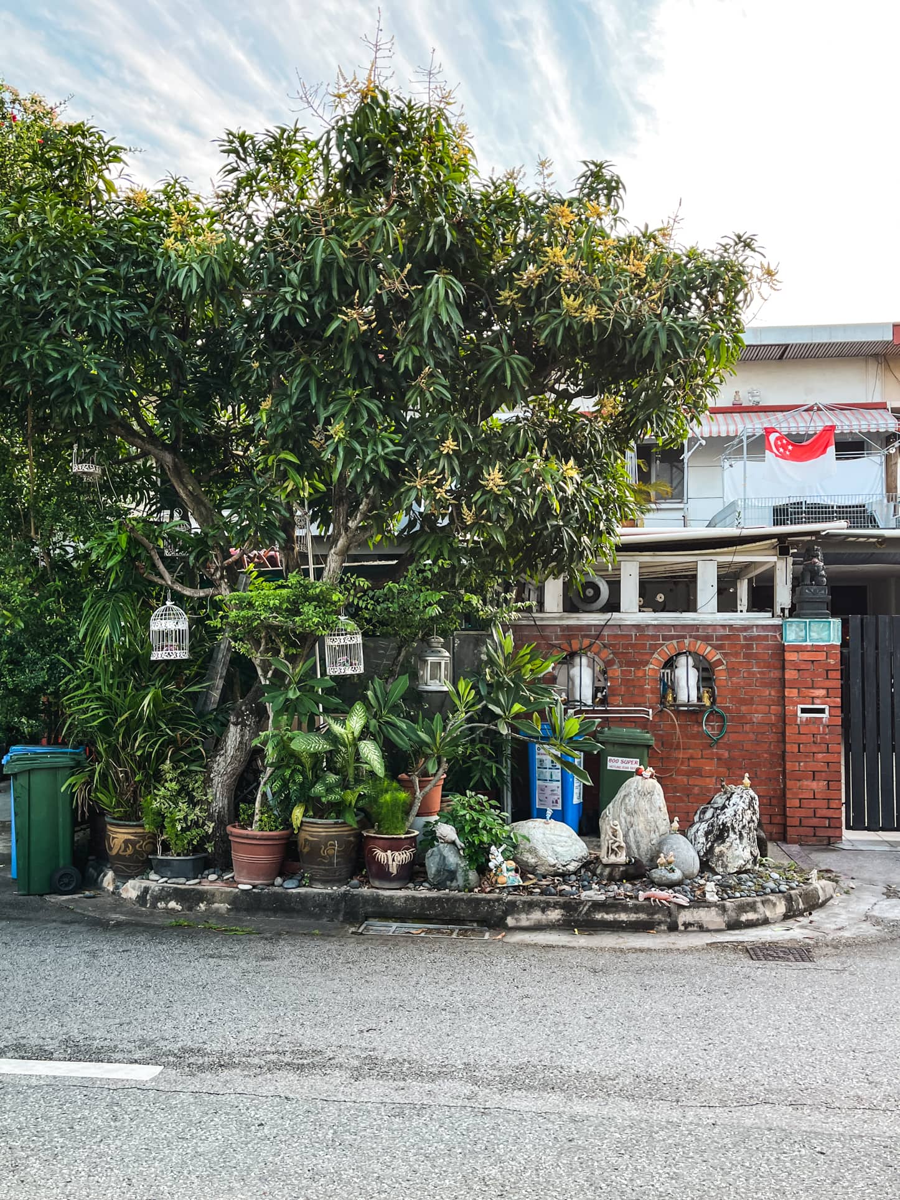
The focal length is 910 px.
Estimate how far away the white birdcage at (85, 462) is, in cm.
709.4
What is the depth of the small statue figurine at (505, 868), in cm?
648.8
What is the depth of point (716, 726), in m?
8.336
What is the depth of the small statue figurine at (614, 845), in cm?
668.8
